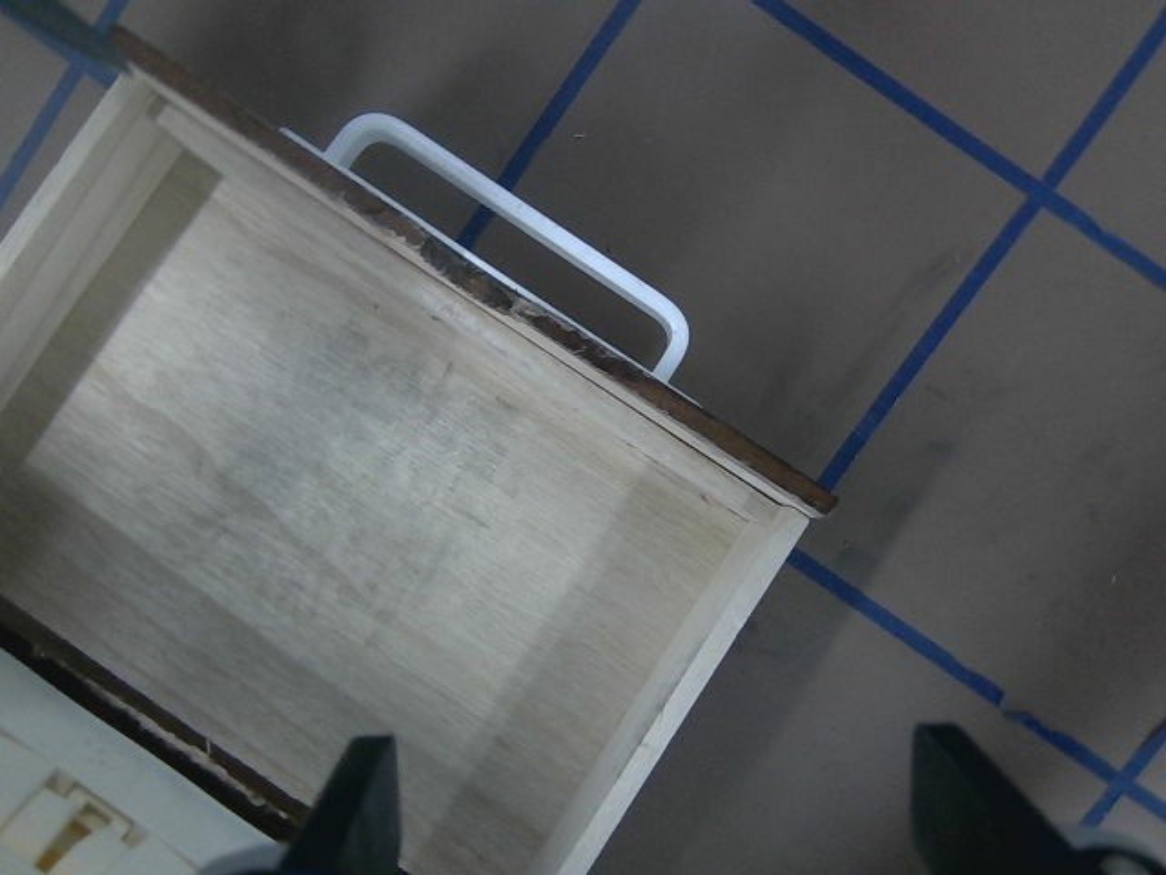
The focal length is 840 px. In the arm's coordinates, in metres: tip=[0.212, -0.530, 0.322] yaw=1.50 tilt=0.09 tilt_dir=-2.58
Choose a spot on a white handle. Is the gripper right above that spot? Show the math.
White handle: at (370, 128)
Spot straight below the gripper: (641, 555)
Gap right in the image ≈ -0.108 m
Gap up in the image ≈ 0.184 m
Image right, in the arm's axes = (cos(yaw), sin(yaw)) = (cos(1.50), sin(1.50)) = (0.071, 0.997)
Image up, in the arm's axes = (-sin(yaw), cos(yaw)) = (-0.997, 0.071)
Move = gap right × image right + gap up × image up = -0.108 × (0.071, 0.997) + 0.184 × (-0.997, 0.071) = (-0.191, -0.095) m
New position = tip + move = (0.212, -0.530) + (-0.191, -0.095) = (0.021, -0.625) m
Distance to move = √((-0.191)² + (-0.095)²) = 0.213 m
Lined up (within 0.02 m)? 0.213 ≥ 0.02, so no
